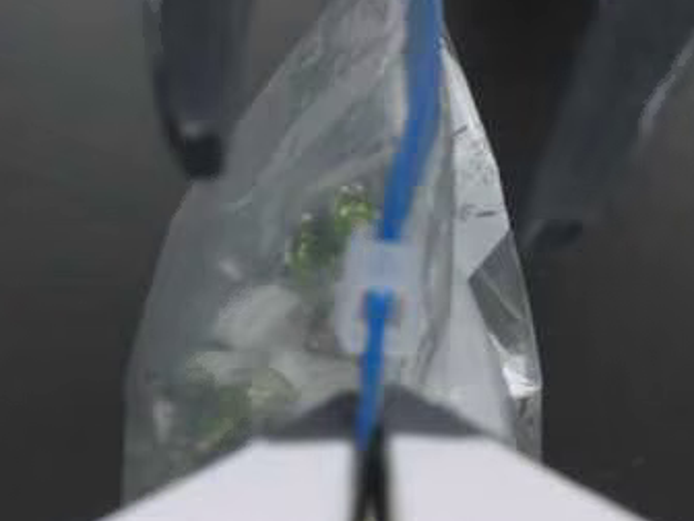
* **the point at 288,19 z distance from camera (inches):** 17.0
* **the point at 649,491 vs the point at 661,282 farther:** point at 661,282
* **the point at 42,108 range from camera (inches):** 15.5
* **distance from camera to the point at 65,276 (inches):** 13.6
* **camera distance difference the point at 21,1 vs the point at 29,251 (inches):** 3.2
